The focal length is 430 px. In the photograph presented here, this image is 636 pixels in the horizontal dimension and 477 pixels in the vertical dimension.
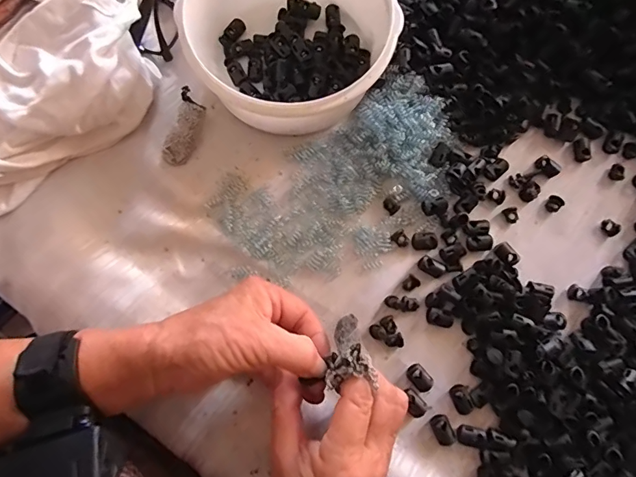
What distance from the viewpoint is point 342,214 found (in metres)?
0.355

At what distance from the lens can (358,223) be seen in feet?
1.178

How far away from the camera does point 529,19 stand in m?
0.353

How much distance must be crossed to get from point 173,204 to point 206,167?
42mm

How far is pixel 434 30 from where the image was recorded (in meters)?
0.363

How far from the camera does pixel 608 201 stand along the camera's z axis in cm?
37.1

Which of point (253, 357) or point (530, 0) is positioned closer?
point (253, 357)

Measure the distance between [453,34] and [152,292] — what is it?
0.332m

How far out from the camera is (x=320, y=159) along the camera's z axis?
1.204 feet

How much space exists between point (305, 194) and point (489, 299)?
0.167 meters

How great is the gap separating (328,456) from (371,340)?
0.352 ft

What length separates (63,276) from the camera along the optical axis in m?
0.340

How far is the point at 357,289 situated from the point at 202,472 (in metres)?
0.177

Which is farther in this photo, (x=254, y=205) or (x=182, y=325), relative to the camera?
(x=254, y=205)

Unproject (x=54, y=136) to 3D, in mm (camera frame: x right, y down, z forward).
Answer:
(-214, -84, 342)

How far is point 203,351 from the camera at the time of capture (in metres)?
0.261

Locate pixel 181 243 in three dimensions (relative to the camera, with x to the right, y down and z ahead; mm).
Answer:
(-112, 3, 353)

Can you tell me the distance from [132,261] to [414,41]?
0.301m

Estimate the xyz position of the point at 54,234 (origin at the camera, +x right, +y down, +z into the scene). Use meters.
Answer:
(-0.213, -0.004, 0.348)

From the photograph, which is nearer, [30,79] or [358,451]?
[358,451]

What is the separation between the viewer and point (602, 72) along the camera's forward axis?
360 mm
